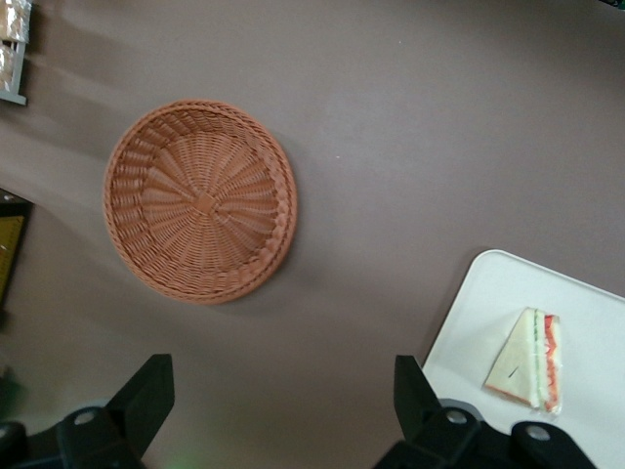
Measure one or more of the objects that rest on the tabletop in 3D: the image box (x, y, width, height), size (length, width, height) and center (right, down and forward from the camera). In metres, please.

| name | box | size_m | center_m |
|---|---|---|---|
| round wicker basket | [104, 101, 193, 203] | [0.282, 0.282, 0.057] | [-0.162, -0.045, 0.571] |

